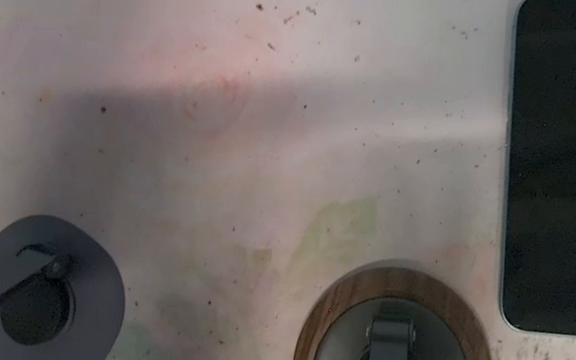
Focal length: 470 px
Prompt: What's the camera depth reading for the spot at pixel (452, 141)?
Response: Roughly 8.5 inches.

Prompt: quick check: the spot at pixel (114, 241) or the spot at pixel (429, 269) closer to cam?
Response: Looks like the spot at pixel (429, 269).

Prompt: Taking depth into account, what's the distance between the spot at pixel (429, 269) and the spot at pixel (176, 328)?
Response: The distance is about 5.1 inches.

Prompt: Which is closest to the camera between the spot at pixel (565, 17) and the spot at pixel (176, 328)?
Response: The spot at pixel (565, 17), it seems.

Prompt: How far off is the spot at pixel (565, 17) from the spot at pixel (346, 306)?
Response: Roughly 6.4 inches.

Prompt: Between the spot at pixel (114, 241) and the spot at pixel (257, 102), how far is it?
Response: About 3.9 inches.

